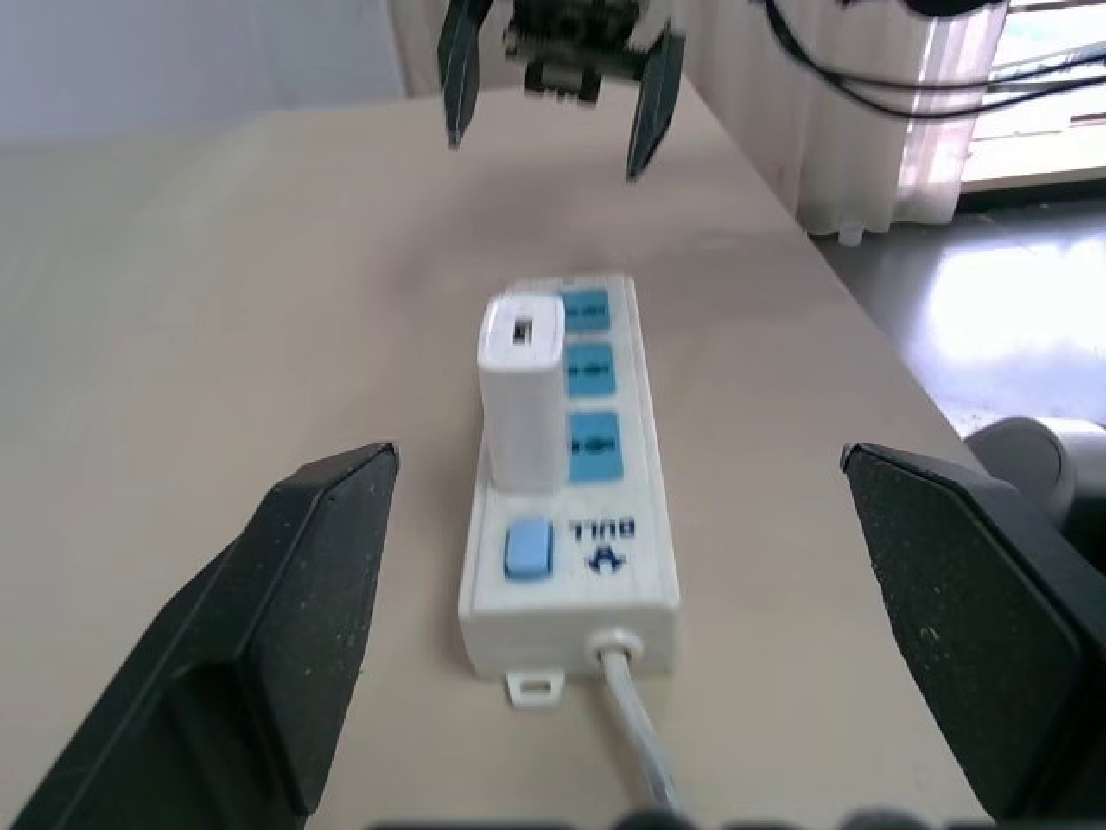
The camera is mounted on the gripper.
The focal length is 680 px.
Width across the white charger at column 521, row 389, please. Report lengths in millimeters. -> About 23 mm.
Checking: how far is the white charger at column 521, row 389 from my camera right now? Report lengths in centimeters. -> About 18.2 cm.
